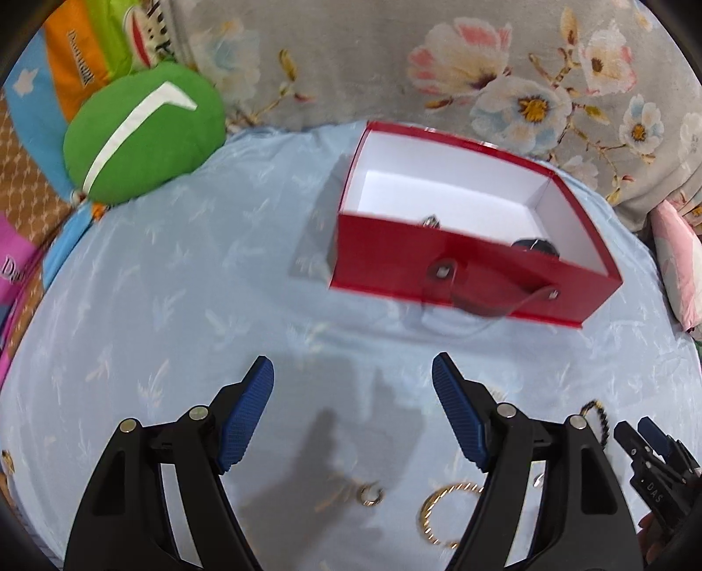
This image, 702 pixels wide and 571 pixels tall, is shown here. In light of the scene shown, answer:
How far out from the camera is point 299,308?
0.827 ft

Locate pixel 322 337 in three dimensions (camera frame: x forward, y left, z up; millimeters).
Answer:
(234, 25, -46)

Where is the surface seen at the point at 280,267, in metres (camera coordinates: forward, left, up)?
(0.283, 0.075, 0.019)

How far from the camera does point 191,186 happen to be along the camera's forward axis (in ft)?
1.263

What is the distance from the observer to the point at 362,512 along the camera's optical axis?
0.143m

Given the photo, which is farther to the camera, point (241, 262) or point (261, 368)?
point (241, 262)

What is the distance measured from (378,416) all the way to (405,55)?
0.522 m

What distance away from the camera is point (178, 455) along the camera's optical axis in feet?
0.166

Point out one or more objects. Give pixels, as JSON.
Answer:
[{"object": "grey flowered blanket", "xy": [439, 57]}]

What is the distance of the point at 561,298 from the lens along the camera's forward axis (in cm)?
22.7

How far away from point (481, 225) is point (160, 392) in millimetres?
434

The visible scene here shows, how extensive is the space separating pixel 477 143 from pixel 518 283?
0.810 feet

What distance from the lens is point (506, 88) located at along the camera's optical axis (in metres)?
0.338

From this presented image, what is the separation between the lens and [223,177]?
0.394 meters

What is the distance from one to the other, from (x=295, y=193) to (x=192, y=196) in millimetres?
175

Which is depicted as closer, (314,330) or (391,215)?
(314,330)

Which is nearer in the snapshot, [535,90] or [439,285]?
[439,285]

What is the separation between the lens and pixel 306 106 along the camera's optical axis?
1.478 feet
